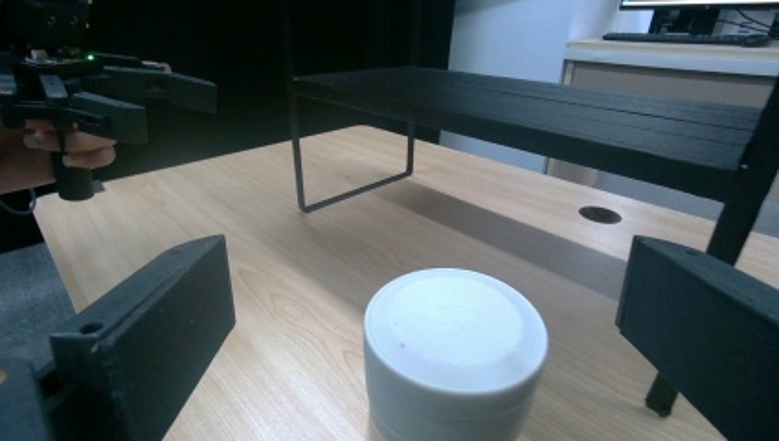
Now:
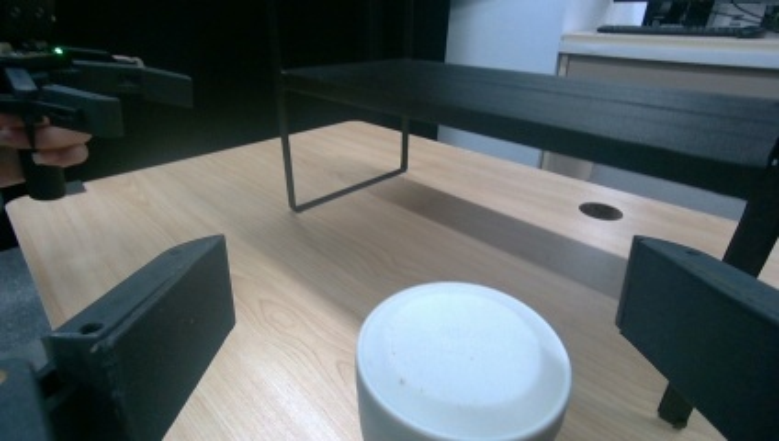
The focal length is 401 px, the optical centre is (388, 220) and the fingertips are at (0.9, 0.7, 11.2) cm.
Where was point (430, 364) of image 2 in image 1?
[427, 332]
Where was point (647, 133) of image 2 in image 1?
[634, 139]
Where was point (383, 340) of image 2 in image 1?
[386, 314]
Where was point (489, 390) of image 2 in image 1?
[476, 353]
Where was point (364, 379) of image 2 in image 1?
[371, 344]
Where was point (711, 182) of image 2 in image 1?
[691, 185]
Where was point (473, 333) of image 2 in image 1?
[464, 309]
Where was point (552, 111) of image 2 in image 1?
[546, 117]
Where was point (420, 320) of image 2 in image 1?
[418, 298]
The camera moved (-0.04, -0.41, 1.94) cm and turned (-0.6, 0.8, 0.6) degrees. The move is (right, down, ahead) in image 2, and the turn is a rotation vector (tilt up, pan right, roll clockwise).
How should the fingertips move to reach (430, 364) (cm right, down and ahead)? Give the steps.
Match in image 1: (427, 332)
Lens distortion: small
Without the rotation = (427, 332) rotated by (0.6, -0.8, -0.6) degrees = (422, 327)
Disparity in y = 327 - 364 = -37 px
Pixels from centre = 327 - 220 = 107 px
Depth = (focal length * move down - pixels from centre * move ahead) / disparity = (401 * (-0.41) - 107 * 1.94) / (-37) = (-164.41 - 207.58) / (-37) = -371.99 / (-37) = 10.1 cm
Right of the camera = (x - centre x) * depth / focal length = (430 - 388) * 10.1 / 401 = 1.1 cm
Down from the camera = (y - centre y) * depth / focal length = (364 - 220) * 10.1 / 401 = 3.6 cm
From the fingertips = (right, down, depth) - fingertips = (1.1, 3.6, 10.1) - (0.9, 0.7, 11.2) = (0.2, 2.9, -1.1) cm
Between the fingers? no
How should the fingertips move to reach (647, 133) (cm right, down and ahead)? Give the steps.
Match in image 1: (634, 139)
Lens distortion: small
Without the rotation = (634, 139) rotated by (0.6, -0.8, -0.6) degrees = (626, 133)
Disparity in x = 626 - 647 = -21 px
Pixels from centre = 626 - 388 = 238 px
Depth = (focal length * move right - pixels from centre * move ahead) / disparity = (401 * (-0.04) - 238 * 1.94) / (-21) = (-16.04 - 461.72) / (-21) = -477.76 / (-21) = 22.8 cm
Right of the camera: about 14.9 cm
Down from the camera: about -5.0 cm
From the fingertips = (right, down, depth) - fingertips = (14.9, -5.0, 22.8) - (0.9, 0.7, 11.2) = (14.0, -5.7, 11.6) cm
Between the fingers? no
